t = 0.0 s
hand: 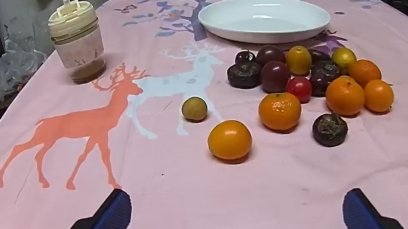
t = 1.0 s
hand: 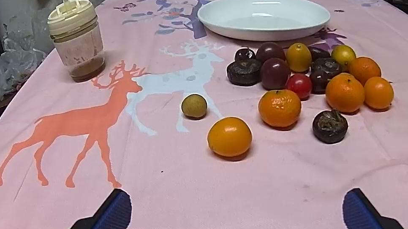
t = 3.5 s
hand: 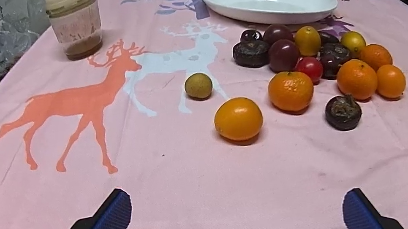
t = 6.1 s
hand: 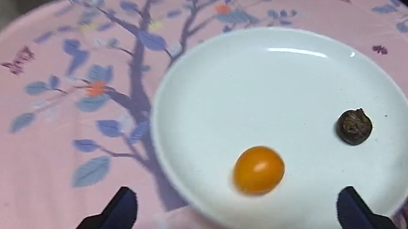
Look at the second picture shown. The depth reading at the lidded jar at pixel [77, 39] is 32.0 centimeters.
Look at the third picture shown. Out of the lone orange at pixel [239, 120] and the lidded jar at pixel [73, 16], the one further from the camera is the lidded jar.
